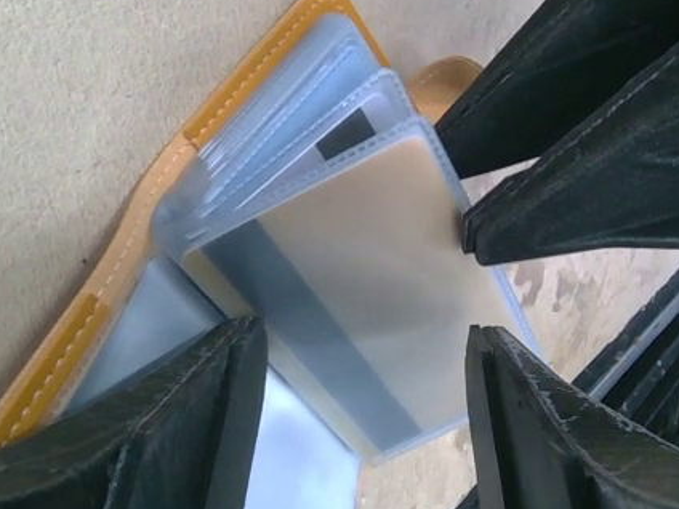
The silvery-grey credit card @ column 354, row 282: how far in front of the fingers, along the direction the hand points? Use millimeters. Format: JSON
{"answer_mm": 12}

